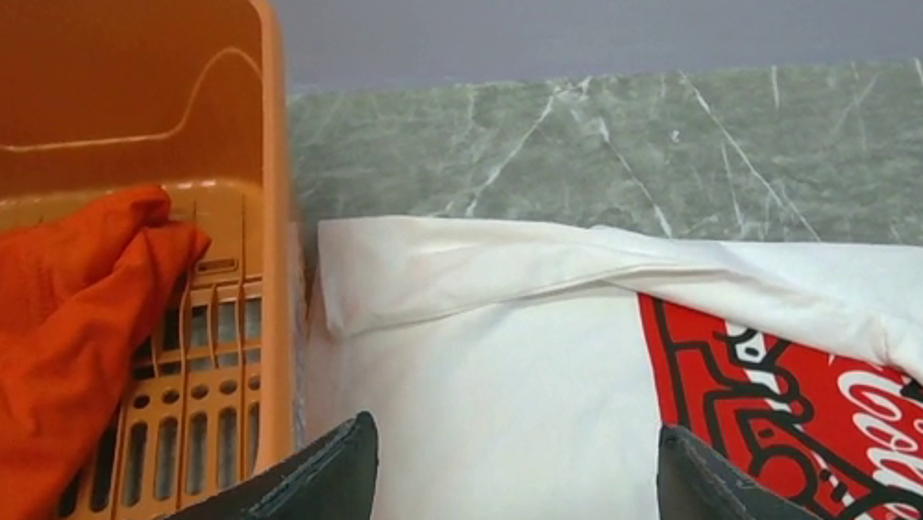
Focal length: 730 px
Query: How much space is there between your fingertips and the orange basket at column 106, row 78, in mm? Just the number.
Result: 419
